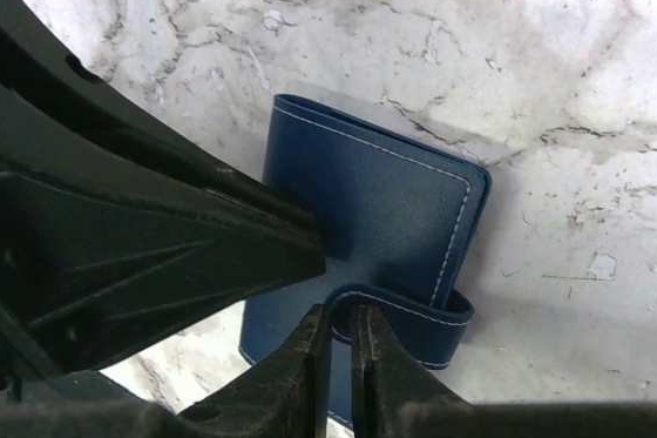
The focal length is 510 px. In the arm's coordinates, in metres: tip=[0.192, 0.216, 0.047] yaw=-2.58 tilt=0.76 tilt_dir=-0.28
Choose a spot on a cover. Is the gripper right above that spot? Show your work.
Cover: at (383, 211)
Going straight down, the gripper lands at: (373, 293)
Gap right in the picture ≈ 0.003 m
Gap up in the picture ≈ 0.028 m
Picture right, in the arm's axes = (cos(yaw), sin(yaw)) = (cos(-2.58), sin(-2.58)) = (-0.846, -0.533)
Picture up, in the arm's axes = (-sin(yaw), cos(yaw)) = (0.533, -0.846)
Move = gap right × picture right + gap up × picture up = 0.003 × (-0.846, -0.533) + 0.028 × (0.533, -0.846) = (0.012, -0.025) m
New position = tip + move = (0.192, 0.216) + (0.012, -0.025) = (0.204, 0.191) m
Distance to move = √(0.012² + (-0.025)²) = 0.028 m
Lined up (within 0.02 m)? 0.028 ≥ 0.02, so no
